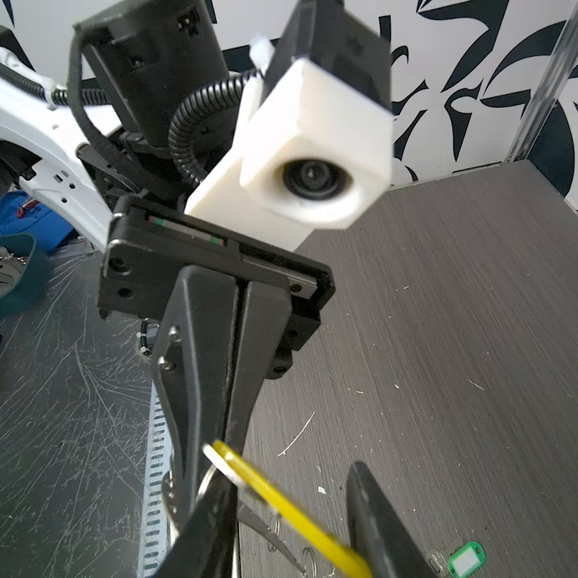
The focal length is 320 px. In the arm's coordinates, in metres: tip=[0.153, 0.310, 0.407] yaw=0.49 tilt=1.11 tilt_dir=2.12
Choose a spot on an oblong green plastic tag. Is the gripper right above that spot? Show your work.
Oblong green plastic tag: at (465, 558)
Spot straight below the gripper: (325, 532)
Gap right in the image ≈ 0.163 m
Gap up in the image ≈ -0.024 m
Image right, in the arm's axes = (cos(yaw), sin(yaw)) = (cos(0.49), sin(0.49)) = (0.882, 0.471)
Image up, in the arm's axes = (-sin(yaw), cos(yaw)) = (-0.471, 0.882)
Move = gap right × image right + gap up × image up = 0.163 × (0.882, 0.471) + (-0.024) × (-0.471, 0.882) = (0.155, 0.056) m
New position = tip + move = (0.153, 0.310) + (0.155, 0.056) = (0.308, 0.366) m
Length of the move = √(0.155² + 0.056²) = 0.165 m
Lined up (within 0.02 m)? 0.165 ≥ 0.02, so no
